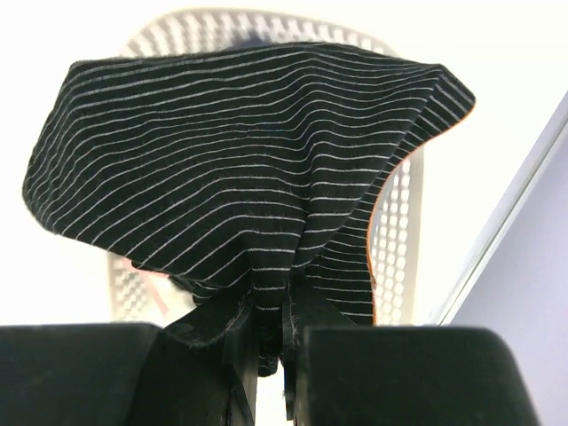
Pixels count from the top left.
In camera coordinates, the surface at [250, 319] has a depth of 8.4 cm.
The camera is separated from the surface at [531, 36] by 37.9 cm.
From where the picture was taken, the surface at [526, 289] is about 38.6 cm away.
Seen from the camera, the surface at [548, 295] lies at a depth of 36.5 cm.
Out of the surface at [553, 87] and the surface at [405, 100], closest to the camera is the surface at [405, 100].
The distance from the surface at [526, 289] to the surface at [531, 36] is 27.8 cm.
